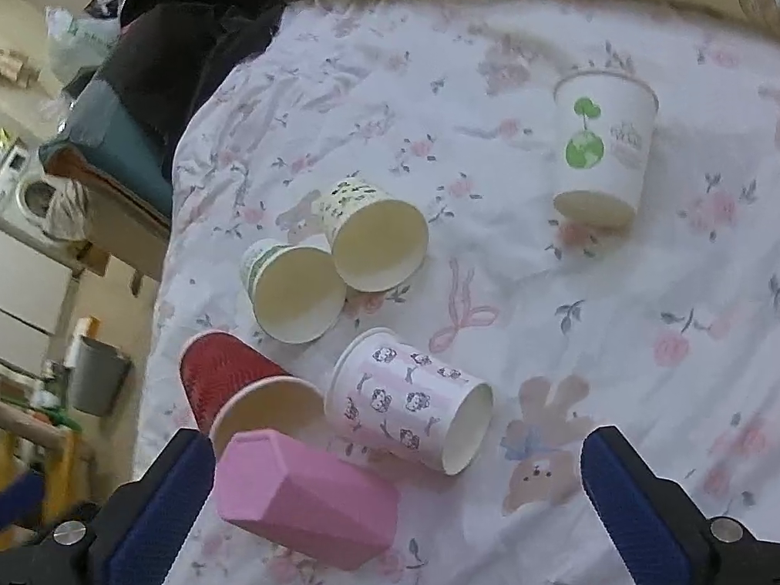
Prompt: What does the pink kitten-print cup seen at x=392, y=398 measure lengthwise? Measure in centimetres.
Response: 8.9

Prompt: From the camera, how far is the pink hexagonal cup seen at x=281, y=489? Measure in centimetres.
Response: 20.0

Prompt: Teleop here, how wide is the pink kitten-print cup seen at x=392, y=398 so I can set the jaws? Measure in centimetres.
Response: 5.4

